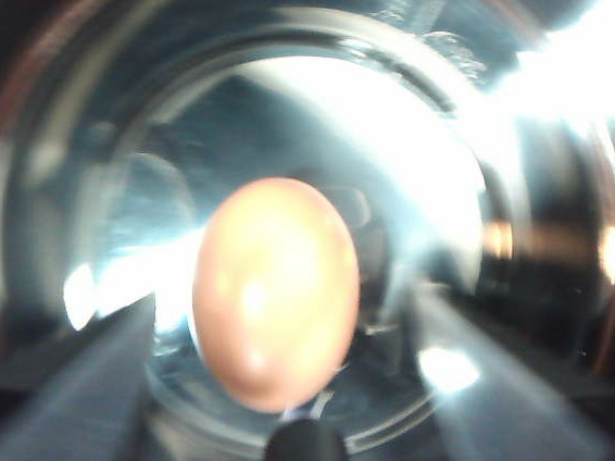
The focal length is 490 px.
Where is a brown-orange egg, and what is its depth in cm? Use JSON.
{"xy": [275, 291], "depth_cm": 11.8}
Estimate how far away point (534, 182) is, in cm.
15.1
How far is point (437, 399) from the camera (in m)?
0.115
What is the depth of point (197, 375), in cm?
16.5
